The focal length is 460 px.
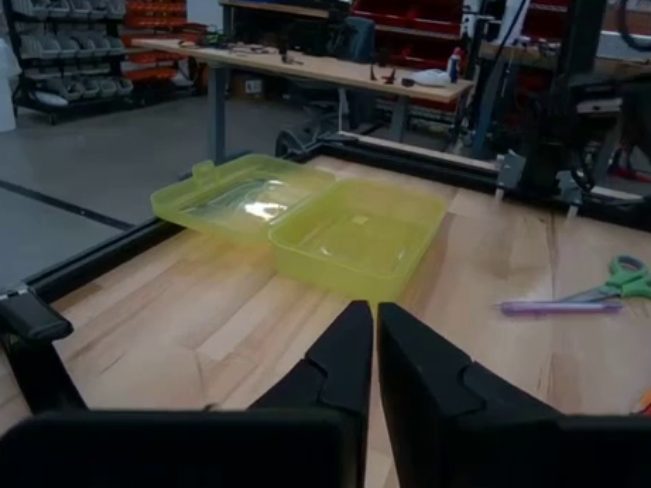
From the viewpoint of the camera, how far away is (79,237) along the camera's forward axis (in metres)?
2.082

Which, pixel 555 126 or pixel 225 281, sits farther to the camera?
pixel 555 126

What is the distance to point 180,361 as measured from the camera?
327mm

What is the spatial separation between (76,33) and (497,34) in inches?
127.65

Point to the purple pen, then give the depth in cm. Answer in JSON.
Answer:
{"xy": [562, 308], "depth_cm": 43.3}

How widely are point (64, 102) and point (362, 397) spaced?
13.781 feet

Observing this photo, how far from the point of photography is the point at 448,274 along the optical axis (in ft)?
1.571

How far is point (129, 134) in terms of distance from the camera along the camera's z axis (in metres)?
3.482

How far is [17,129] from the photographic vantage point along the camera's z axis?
3372 millimetres

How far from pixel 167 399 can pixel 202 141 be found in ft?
11.289

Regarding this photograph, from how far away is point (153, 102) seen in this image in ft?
14.299

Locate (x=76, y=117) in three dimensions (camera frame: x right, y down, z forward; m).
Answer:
(-1.995, -1.013, 3.708)

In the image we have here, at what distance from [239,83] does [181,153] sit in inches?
71.37

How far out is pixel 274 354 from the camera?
1.128ft

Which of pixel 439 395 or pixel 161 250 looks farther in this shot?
pixel 161 250

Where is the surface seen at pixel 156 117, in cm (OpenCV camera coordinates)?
(-146.6, -109.2, 399.3)

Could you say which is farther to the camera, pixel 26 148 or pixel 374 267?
pixel 26 148

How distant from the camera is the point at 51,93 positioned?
3598mm
